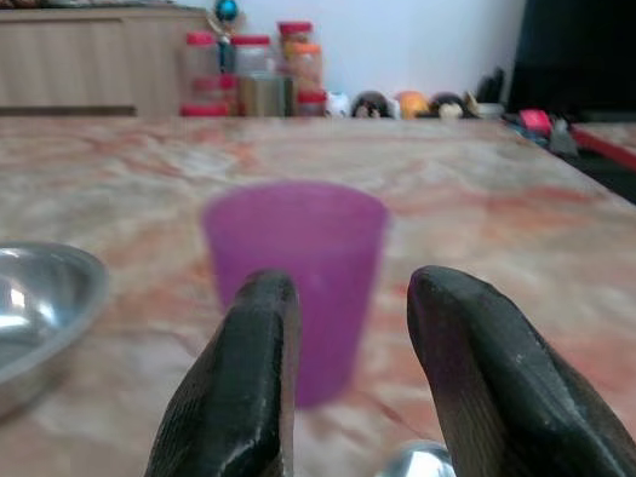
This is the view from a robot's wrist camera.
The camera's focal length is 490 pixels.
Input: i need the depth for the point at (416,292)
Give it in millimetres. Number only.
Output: 98
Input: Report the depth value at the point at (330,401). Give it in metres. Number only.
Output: 0.21
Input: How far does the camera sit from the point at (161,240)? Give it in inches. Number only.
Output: 15
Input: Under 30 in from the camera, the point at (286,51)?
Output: no
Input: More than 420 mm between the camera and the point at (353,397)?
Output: no
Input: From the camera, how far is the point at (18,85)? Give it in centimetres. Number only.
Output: 91
